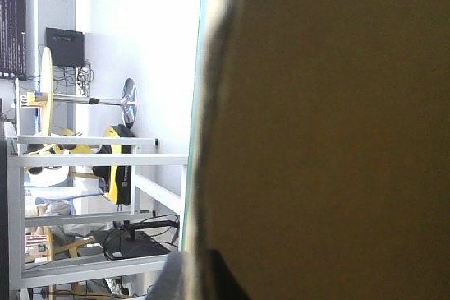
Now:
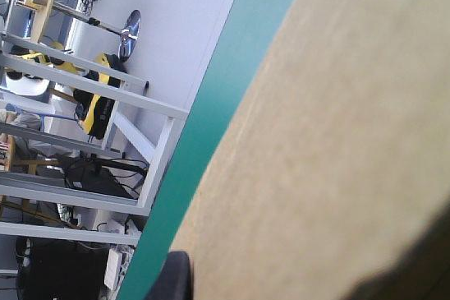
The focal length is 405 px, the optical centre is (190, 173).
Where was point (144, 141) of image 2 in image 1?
[169, 195]
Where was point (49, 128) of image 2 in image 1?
[80, 209]
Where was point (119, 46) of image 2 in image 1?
[122, 115]
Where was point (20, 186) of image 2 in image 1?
[65, 271]
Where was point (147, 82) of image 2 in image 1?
[156, 139]
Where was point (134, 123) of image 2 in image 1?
[154, 181]
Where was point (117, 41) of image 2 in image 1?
[119, 111]
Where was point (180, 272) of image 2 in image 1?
on the gripper
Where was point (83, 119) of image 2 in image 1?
[108, 191]
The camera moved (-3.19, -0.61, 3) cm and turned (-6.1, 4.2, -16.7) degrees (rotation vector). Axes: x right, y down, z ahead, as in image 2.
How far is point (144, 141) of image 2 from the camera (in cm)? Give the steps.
Match in image 1: (169, 195)
Lens distortion: small
Without the rotation = (169, 195) rotated by (6.1, -4.2, 16.7) degrees = (140, 141)
Disparity in x = 140 - 144 = -4 px, too small to triangulate
Estimated depth ~ 248.9 cm
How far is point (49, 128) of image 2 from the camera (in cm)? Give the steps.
Match in image 1: (80, 209)
Lens distortion: small
Without the rotation = (80, 209) rotated by (6.1, -4.2, 16.7) degrees = (48, 128)
Disparity in x = 48 - 49 = -1 px, too small to triangulate
Estimated depth ~ 385.6 cm
